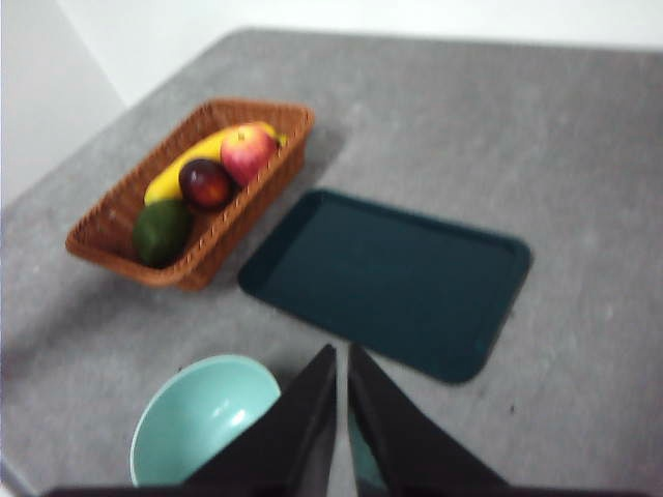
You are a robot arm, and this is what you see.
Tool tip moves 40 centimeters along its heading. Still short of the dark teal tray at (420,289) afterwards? No
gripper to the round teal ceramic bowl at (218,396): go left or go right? left
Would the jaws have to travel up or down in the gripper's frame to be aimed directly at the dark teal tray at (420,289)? down
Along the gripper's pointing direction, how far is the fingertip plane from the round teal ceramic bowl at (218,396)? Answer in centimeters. 21.7
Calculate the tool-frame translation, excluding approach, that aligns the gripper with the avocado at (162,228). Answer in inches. left by 7.8 / down by 3.8
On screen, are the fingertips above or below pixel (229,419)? Above
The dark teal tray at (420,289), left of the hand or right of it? right
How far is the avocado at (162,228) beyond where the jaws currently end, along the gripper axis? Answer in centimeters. 38.9
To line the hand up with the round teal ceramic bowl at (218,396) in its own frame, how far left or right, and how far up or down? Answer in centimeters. left by 10.3 / down by 18.7
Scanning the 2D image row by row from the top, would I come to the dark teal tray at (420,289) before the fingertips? Yes
